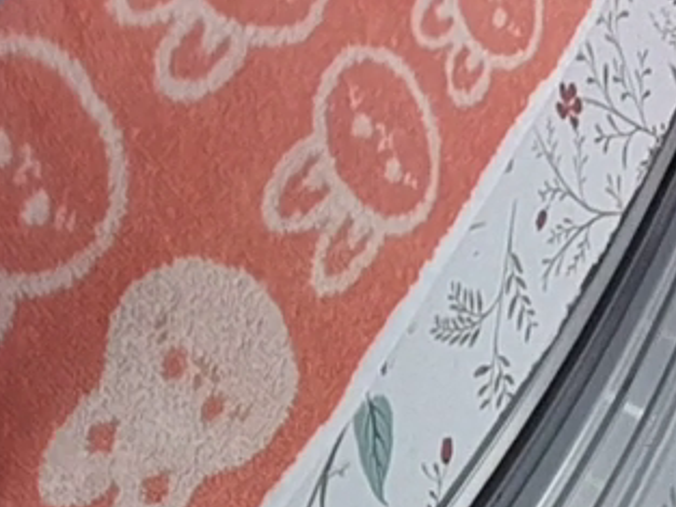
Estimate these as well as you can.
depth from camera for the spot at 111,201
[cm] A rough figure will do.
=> Looks like 14 cm.
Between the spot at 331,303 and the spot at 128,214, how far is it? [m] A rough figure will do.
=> Around 0.06 m, point to point.
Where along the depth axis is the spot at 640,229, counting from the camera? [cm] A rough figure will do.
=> Its depth is about 31 cm.
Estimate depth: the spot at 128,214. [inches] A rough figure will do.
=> I'd estimate 6 in.
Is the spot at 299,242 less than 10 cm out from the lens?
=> no
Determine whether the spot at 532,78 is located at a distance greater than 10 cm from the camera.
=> yes
